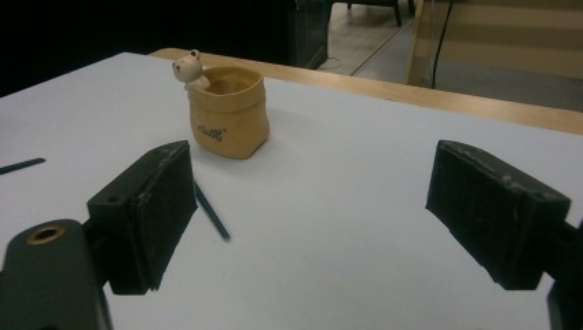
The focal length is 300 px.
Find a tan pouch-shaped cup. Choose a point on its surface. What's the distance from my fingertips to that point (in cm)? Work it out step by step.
Where the fingertips would meet: at (314, 182), depth ~ 11.2 cm
Tan pouch-shaped cup: at (230, 123), depth ~ 29.1 cm
Ahead = object depth - fingertip depth = 29.1 - 11.2 = 17.9 cm
Right of the fingertips ~ -6.8 cm
Down from the fingertips ~ -4.7 cm
Total distance = sqrt(ahead**2 + right**2 + down**2) = sqrt(17.9**2 + (-6.8)**2 + (-4.7)**2) = 19.7 cm
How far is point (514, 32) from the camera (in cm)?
120.6
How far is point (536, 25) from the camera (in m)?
1.157
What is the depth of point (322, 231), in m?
0.242
